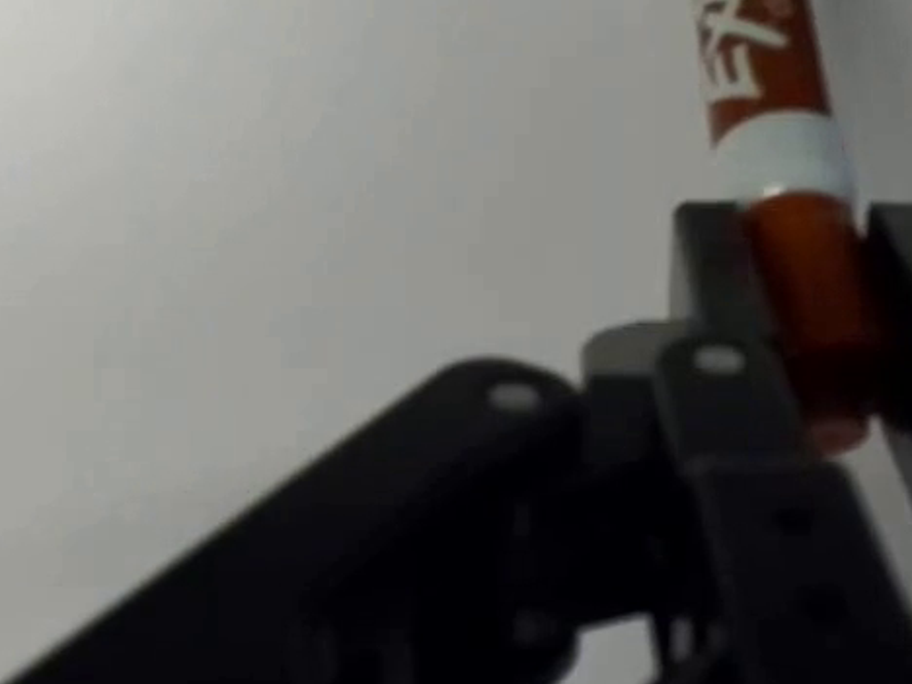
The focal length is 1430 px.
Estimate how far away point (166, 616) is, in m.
0.094
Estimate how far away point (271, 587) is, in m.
0.097
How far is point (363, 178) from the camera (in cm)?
23.4
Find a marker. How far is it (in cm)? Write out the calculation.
Pixel: (768, 108)
Edges: (704, 96), (823, 75)
Size in pixels = √((823 − 704)² + (96 − 75)²) = 121 px
Real size ≈ 1.5 cm
Depth = focal length × real size ÷ size in pixels = 1430 × 1.5 ÷ 121 = 17.7 cm
